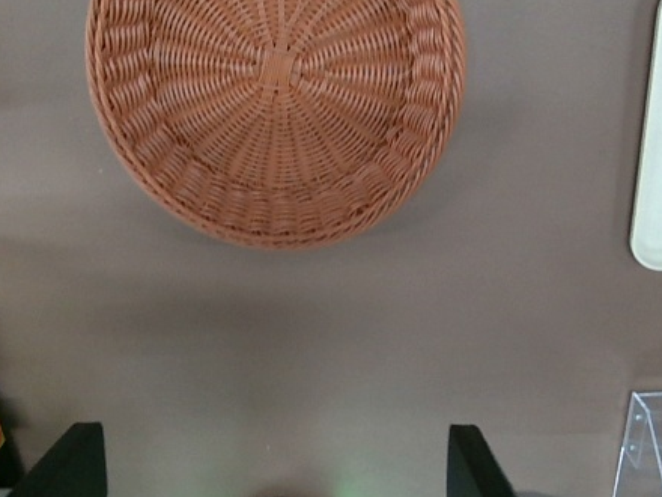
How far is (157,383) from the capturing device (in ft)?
2.07

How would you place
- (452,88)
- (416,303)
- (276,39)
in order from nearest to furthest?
1. (452,88)
2. (276,39)
3. (416,303)

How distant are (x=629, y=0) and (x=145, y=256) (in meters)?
0.48

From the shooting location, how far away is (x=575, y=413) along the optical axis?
2.094 ft

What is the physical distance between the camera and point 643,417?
0.64m

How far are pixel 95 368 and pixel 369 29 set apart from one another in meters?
0.45

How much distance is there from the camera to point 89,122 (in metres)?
0.52

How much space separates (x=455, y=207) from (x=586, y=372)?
240mm

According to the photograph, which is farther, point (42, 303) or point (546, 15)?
point (42, 303)

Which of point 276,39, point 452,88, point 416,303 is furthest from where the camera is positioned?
point 416,303

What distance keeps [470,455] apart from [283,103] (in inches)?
16.22

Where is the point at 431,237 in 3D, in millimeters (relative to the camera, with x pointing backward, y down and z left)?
(-557, -11, -95)

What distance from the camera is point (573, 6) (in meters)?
0.47

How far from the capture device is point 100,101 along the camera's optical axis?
1.497 feet

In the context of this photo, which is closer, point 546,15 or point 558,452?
point 546,15

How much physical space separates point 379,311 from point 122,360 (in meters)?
0.28

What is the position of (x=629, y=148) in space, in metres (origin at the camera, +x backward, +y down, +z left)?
(-0.520, -0.089, -0.266)

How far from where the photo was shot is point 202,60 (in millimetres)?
485

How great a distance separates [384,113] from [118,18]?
22.4cm

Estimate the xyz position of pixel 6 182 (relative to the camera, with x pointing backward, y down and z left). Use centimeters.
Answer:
(-54.3, -6.2, 30.5)

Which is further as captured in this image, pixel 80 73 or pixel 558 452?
pixel 558 452

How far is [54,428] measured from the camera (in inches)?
26.02

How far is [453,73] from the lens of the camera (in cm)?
43.9
